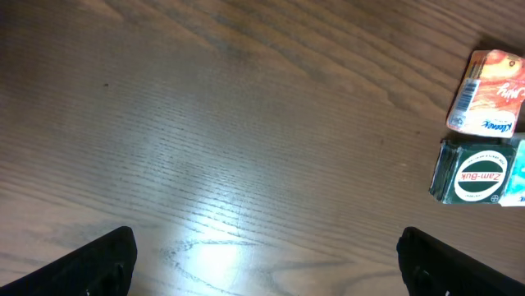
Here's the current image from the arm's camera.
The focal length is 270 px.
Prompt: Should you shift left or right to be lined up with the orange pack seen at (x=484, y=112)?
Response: right

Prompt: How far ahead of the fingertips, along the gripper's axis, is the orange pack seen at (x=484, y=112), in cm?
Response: around 16.0 cm

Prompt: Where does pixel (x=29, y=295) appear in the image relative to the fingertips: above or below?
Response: below

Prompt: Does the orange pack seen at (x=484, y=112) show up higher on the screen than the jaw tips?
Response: yes

